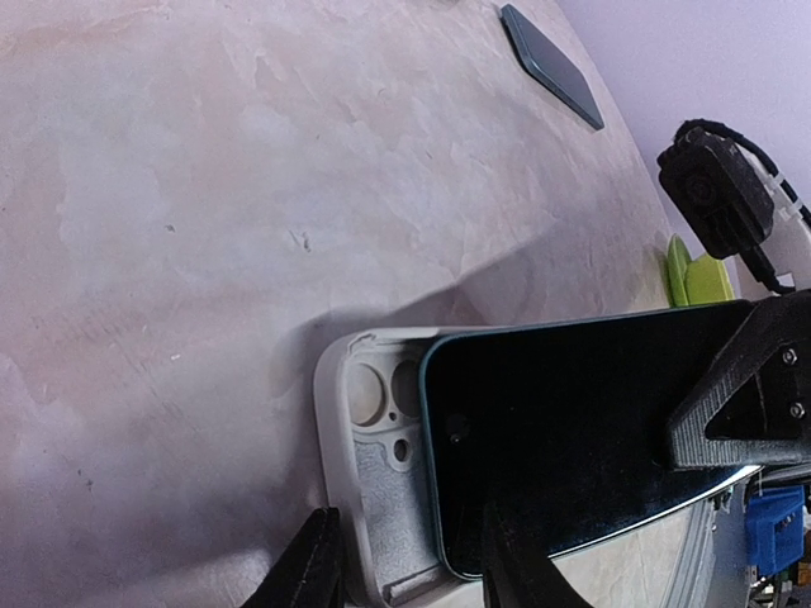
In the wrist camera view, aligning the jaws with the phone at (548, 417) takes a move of 38 mm right and 7 mm up.
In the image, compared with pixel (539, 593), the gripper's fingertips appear higher.
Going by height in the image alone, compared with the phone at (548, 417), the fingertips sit lower.
